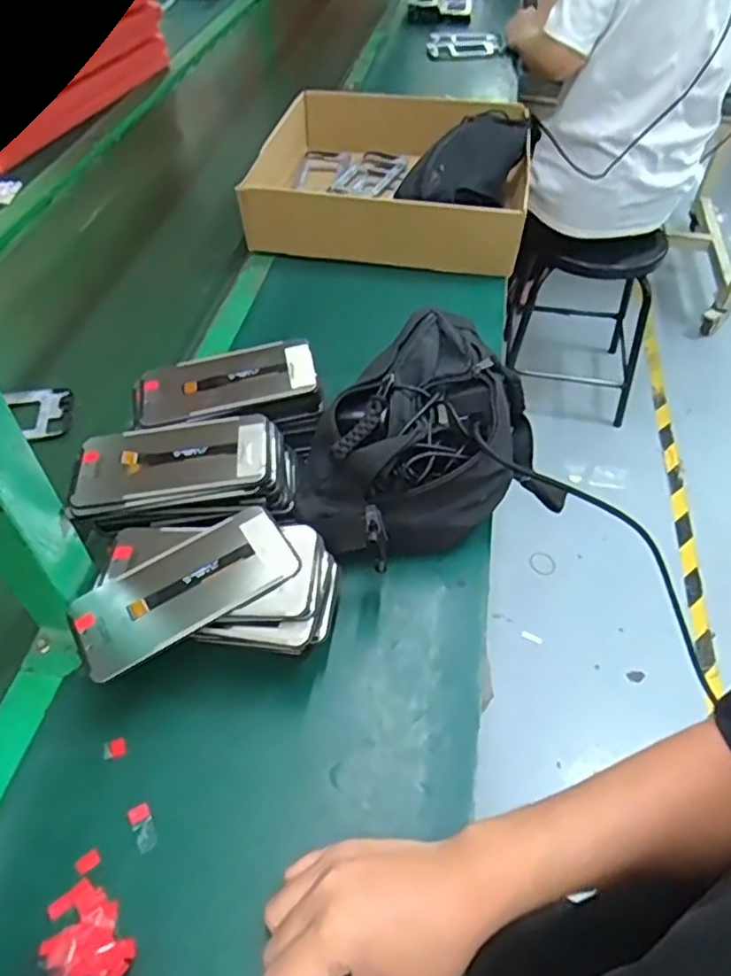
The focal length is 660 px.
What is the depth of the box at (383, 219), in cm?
92.9
